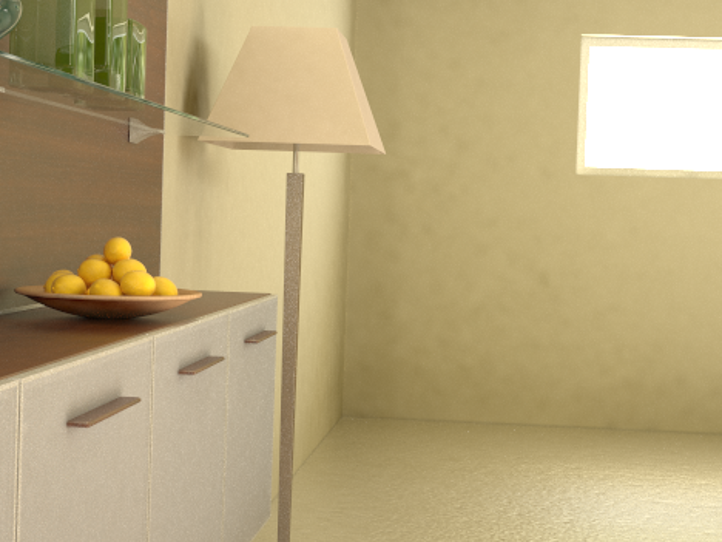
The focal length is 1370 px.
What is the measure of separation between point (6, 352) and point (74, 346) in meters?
0.13

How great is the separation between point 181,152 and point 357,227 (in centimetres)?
442

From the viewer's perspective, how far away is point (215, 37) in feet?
14.4

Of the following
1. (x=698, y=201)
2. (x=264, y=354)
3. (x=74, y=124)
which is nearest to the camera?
(x=74, y=124)

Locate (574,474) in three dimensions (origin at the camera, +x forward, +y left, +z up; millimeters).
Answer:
(6742, -1056, -1006)

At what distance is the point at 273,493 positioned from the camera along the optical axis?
592cm

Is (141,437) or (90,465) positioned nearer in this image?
(90,465)

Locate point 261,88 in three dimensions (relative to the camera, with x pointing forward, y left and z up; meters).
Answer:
(3.95, 0.29, 0.52)

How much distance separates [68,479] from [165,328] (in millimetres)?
584

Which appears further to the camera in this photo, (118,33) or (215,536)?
(215,536)

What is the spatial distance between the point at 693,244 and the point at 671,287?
0.95ft

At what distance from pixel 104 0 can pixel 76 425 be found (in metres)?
0.90

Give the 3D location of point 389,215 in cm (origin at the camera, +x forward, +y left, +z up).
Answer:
(837, -18, 34)

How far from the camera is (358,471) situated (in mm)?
6644

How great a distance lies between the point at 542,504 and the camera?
602cm

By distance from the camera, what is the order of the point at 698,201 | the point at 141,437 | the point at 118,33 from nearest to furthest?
the point at 141,437 → the point at 118,33 → the point at 698,201

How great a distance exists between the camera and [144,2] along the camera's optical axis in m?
3.38

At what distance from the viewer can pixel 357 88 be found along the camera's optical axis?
4026 mm

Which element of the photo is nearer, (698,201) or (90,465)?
(90,465)

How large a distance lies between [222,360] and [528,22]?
19.6 feet

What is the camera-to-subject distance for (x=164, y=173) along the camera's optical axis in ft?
12.5

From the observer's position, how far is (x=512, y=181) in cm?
828

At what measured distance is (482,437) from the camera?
7799 mm
